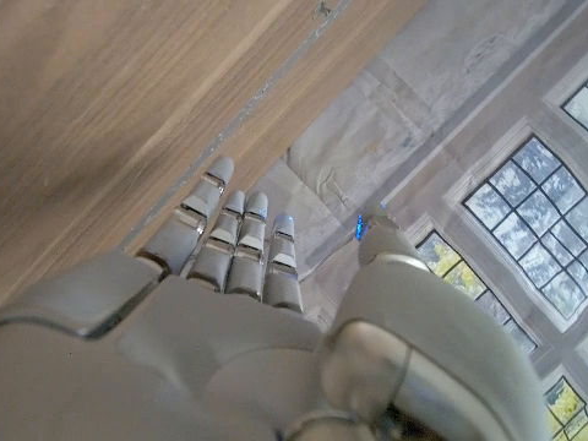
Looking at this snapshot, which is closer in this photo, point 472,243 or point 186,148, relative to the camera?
point 186,148

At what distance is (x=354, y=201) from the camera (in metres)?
0.542

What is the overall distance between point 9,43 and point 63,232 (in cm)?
13.5

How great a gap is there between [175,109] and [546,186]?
63.6 cm

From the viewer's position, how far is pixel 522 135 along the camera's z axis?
21.54 inches

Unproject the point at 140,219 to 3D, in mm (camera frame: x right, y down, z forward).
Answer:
(-162, 0, 268)

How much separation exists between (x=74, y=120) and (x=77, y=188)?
53 millimetres

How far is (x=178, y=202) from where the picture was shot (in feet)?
1.039

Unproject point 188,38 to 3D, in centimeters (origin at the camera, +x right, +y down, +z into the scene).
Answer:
(-6.5, -10.2, 16.3)

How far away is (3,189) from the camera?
128mm

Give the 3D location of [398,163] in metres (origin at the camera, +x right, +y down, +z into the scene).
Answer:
(0.194, -0.099, 0.546)

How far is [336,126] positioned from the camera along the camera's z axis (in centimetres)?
56.0

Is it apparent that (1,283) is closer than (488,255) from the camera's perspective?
Yes

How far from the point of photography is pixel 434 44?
0.572 metres

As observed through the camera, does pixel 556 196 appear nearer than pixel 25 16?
No

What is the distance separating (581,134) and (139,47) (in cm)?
71.3

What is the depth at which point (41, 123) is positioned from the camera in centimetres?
12.2

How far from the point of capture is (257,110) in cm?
31.5

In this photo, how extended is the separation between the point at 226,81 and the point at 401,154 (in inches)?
16.25

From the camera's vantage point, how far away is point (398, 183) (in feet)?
1.779

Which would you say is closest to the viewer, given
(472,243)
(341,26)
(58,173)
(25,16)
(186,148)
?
(25,16)

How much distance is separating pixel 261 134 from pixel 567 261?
581 millimetres

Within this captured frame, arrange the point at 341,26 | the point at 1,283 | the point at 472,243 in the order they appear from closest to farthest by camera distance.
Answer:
the point at 1,283 → the point at 341,26 → the point at 472,243
